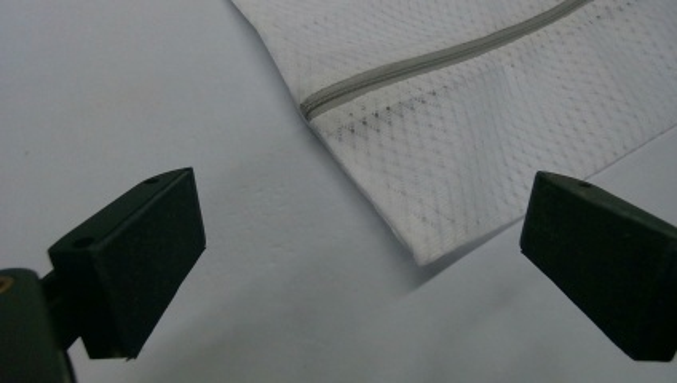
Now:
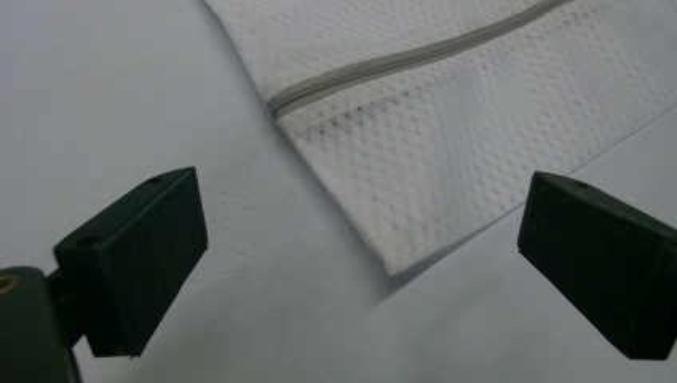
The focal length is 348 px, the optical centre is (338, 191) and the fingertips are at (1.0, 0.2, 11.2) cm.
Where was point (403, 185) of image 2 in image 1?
[431, 181]
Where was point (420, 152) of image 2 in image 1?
[448, 149]
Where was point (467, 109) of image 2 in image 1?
[494, 106]
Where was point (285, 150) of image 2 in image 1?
[317, 149]
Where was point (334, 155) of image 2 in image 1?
[364, 153]
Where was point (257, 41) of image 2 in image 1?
[290, 48]
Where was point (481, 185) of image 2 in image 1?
[509, 181]
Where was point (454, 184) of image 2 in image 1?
[482, 179]
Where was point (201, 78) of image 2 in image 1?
[239, 84]
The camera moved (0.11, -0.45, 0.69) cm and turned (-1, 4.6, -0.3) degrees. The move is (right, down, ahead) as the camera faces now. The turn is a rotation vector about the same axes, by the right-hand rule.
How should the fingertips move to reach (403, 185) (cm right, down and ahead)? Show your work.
In image 1: (431, 181)
Lens distortion: small
With the camera's turn undone = (431, 181) rotated by (1, -4.6, 0.3) degrees = (402, 176)
Disparity in y = 176 - 185 = -9 px, too small to triangulate
Depth by eye ≈ 14.7 cm
Right of the camera = (x - centre x) * depth / focal length = (403 - 338) * 14.7 / 348 = 2.7 cm
Down from the camera = (y - centre y) * depth / focal length = (185 - 191) * 14.7 / 348 = -0.3 cm
From the fingertips = (right, down, depth) - fingertips = (2.7, -0.3, 14.7) - (1.0, 0.2, 11.2) = (1.7, -0.5, 3.5) cm
Is that point where the fingertips would close? no
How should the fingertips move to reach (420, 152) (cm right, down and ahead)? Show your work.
In image 1: (448, 149)
Lens distortion: small
With the camera's turn undone = (448, 149) rotated by (1, -4.6, 0.3) degrees = (418, 144)
Disparity in y = 144 - 152 = -8 px, too small to triangulate
Depth by eye ≈ 15.5 cm
Right of the camera = (x - centre x) * depth / focal length = (420 - 338) * 15.5 / 348 = 3.7 cm
Down from the camera = (y - centre y) * depth / focal length = (152 - 191) * 15.5 / 348 = -1.7 cm
From the fingertips = (right, down, depth) - fingertips = (3.7, -1.7, 15.5) - (1.0, 0.2, 11.2) = (2.7, -1.9, 4.3) cm
Is that point where the fingertips would close? no
